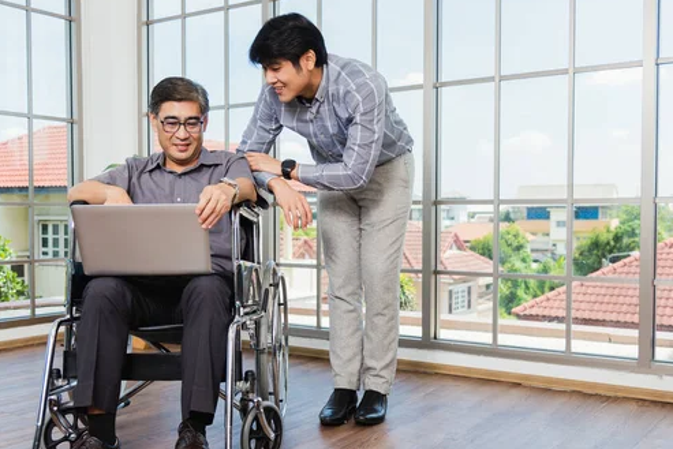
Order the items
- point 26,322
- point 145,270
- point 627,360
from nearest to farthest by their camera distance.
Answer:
point 145,270, point 627,360, point 26,322

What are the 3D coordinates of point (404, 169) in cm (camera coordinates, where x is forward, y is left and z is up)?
(264, -24, 19)

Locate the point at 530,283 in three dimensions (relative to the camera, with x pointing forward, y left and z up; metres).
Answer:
(3.27, -0.83, -0.25)

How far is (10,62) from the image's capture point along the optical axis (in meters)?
4.16

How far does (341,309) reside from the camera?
2660mm

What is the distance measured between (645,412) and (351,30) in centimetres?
218

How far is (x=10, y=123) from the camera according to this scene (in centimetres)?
417

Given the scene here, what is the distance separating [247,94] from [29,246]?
59.4 inches

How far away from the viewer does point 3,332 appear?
3990mm

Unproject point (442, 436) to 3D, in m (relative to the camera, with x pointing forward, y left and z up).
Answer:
(2.40, -0.34, -0.67)

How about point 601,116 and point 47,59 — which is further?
point 47,59

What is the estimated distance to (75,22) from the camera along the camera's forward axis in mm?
4489

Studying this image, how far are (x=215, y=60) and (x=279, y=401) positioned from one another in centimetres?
253

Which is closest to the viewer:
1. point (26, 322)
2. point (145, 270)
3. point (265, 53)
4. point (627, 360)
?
point (145, 270)

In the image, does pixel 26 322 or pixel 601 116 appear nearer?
pixel 601 116

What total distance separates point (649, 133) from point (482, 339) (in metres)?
1.11

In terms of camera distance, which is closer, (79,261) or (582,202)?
(79,261)

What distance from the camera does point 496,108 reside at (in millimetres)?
3326

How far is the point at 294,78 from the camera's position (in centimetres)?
234

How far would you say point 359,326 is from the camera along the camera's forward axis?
2.67m

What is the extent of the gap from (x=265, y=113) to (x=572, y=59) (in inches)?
53.6

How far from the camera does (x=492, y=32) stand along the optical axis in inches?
133

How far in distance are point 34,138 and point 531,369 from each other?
118 inches
